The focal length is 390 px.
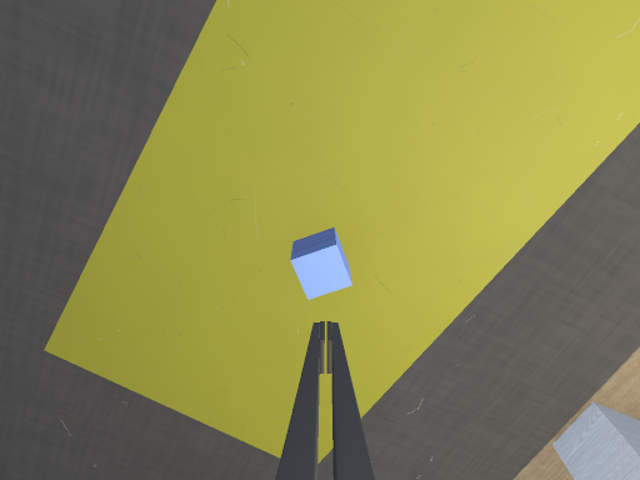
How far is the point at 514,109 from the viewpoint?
24.1 cm

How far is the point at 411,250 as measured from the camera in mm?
277

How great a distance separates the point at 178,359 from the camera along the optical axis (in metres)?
0.312

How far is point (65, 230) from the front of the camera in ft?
0.887

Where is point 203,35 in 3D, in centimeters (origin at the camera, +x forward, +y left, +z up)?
(22.5, 6.7, 11.7)

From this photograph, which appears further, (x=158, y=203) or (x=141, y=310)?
(x=141, y=310)

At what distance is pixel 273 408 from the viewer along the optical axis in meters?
0.333

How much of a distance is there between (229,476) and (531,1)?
43.3 centimetres

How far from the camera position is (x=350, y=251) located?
27.7 centimetres

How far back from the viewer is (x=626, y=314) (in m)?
0.300

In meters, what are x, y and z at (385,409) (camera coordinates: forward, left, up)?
(0.335, -0.056, -0.145)

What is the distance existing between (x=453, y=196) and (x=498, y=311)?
10.2 centimetres

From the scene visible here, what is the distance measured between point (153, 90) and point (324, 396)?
0.857ft

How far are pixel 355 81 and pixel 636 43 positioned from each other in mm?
164

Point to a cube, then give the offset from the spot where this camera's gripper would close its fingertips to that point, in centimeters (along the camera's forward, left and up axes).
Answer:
(320, 264), offset (6.8, 0.2, 2.9)

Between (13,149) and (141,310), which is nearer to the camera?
(13,149)

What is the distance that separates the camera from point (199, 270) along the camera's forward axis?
0.282 metres
